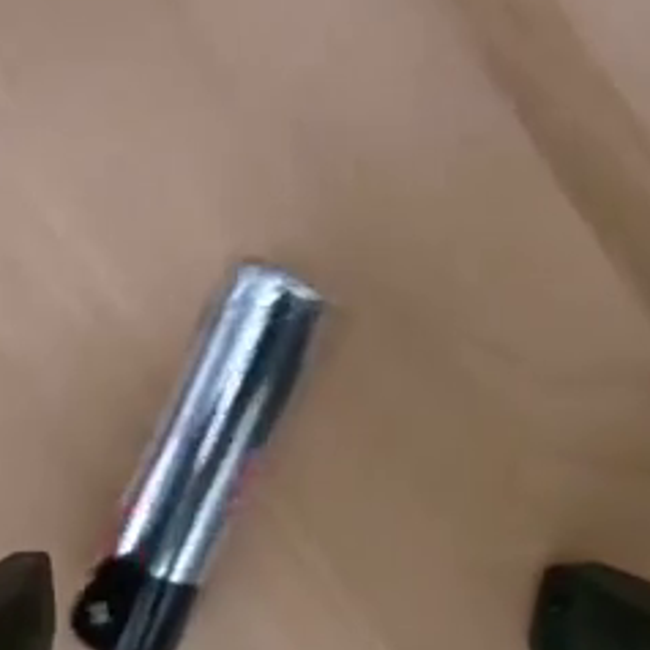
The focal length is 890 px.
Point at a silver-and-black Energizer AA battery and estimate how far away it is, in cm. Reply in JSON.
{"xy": [233, 389], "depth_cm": 10.0}
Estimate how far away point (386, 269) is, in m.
0.100
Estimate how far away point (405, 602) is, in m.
0.107
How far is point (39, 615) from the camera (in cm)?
9.7
